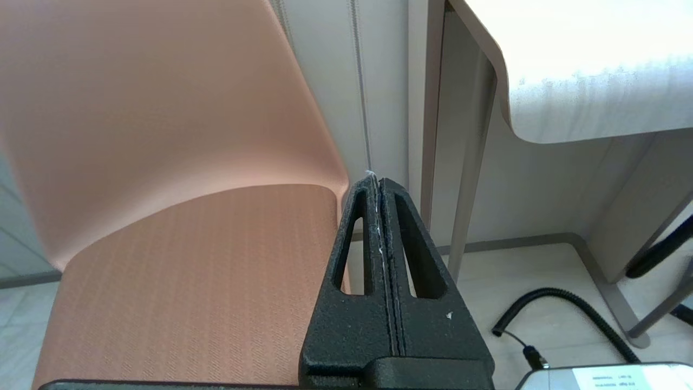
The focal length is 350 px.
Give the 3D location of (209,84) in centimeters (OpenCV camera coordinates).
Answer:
(-20.3, -17.2, 52.0)

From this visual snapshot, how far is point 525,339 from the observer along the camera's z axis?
0.869 meters

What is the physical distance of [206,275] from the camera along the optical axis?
19.98 inches

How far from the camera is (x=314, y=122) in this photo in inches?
22.66

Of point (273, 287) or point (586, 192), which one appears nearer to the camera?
point (273, 287)

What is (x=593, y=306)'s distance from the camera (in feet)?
2.940

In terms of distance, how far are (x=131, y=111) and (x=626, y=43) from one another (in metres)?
0.581

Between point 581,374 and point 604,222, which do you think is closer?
point 581,374

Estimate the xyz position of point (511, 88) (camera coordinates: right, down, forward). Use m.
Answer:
(0.115, -0.078, 0.244)

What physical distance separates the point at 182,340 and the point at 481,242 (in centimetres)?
84.4

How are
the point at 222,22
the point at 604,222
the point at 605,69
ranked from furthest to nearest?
1. the point at 604,222
2. the point at 222,22
3. the point at 605,69

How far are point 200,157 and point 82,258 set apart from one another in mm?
241

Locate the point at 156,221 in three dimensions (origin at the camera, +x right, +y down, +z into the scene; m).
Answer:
(-0.316, 0.035, 0.587)

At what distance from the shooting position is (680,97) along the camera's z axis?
9.82 inches

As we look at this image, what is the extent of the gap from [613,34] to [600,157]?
0.686 m

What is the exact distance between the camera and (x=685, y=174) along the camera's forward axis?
0.661m

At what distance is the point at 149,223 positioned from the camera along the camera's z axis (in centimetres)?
58.5

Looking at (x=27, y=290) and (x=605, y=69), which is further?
(x=27, y=290)

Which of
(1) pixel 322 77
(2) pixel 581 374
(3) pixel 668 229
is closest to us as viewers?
(2) pixel 581 374

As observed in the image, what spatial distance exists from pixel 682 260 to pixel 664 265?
4.8 cm

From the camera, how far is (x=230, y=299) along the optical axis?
18.91 inches

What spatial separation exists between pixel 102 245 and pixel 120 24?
337 millimetres

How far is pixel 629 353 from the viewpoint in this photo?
81.6 centimetres
